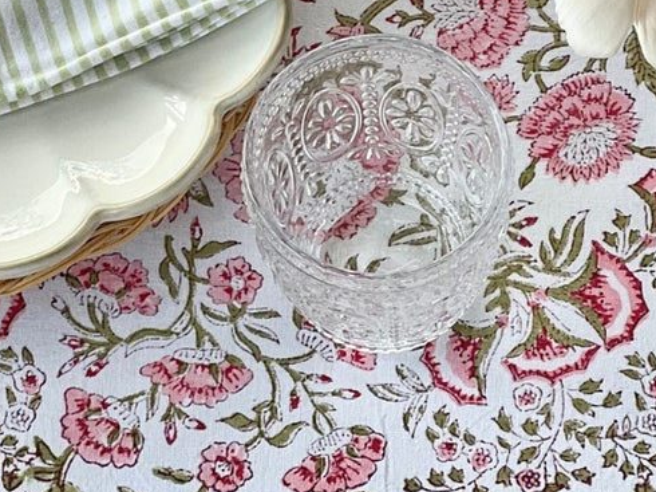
Input: What's the z-distance of the clear drinking glass from the camera? I need it in m. No need to be exact. Use a full sentence.
Output: The camera is separated from the clear drinking glass by 0.92m.
Input: Is the clear drinking glass's width bigger than 0.2m?
Output: No.
